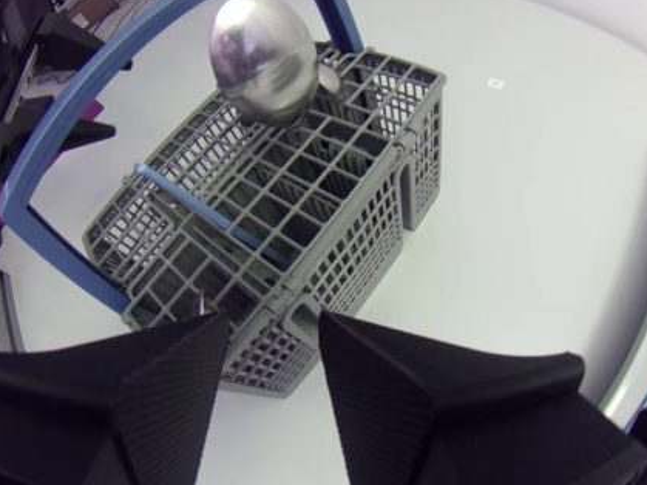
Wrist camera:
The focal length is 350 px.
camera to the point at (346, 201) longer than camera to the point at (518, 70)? no
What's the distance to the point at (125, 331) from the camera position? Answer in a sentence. The depth of the point at (125, 331) is 297 mm.
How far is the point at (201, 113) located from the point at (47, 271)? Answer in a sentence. In the real scene, the point at (201, 113) and the point at (47, 271) are separated by 354 mm, point to point.
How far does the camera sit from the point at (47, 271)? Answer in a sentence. From the lens, the point at (47, 271) is about 372 mm away.
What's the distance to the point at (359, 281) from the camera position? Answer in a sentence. The camera sees the point at (359, 281) at a depth of 225 mm.
